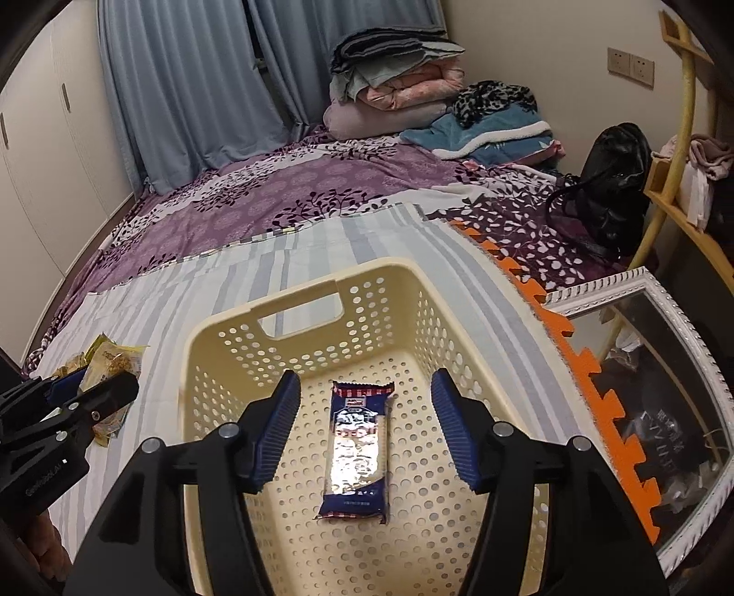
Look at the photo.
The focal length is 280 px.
Operator: camera to the cream basket near (230, 339) distance pls
(Unit: centimetres)
Robot: 21.6 cm
Operator: Quick one: the spot at (338, 255) nearer the lens than the blue cracker pack near (358, 452)?
Robot: no
Operator: camera to the spot at (362, 155) distance pls
(Unit: centimetres)
Robot: 94.3 cm
Operator: How far into the scene is the spot at (422, 327), counting from the camera, in centimetres?
Robot: 22.3 cm
